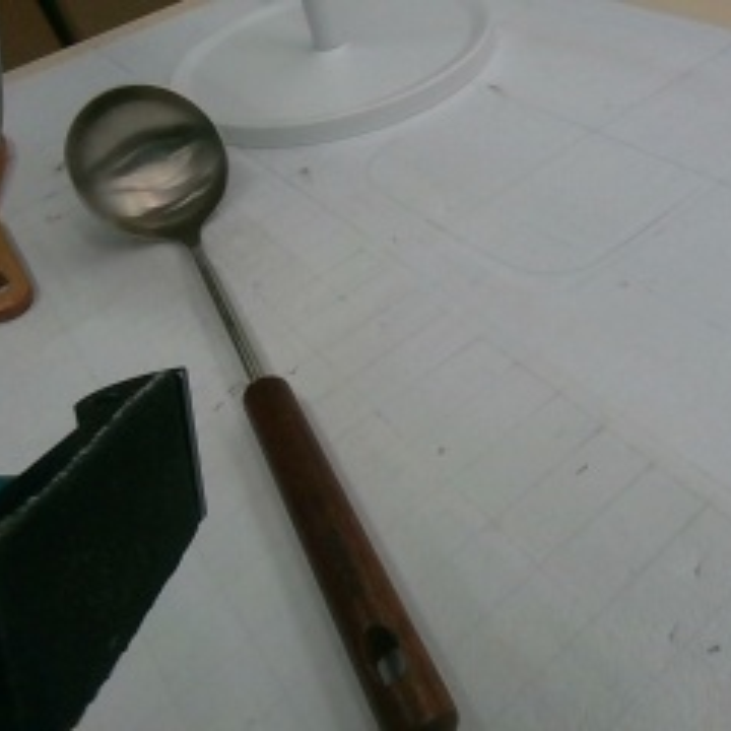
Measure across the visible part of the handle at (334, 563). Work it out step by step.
Physical span ≈ 1.6 cm
Edge pixels: (314, 574), (369, 547)
Apparent span = sqrt((369 - 314)^2 + (574 - 547)^2) = 61 px
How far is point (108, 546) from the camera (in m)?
0.06
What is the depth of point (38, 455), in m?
0.24
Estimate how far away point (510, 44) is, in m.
0.41
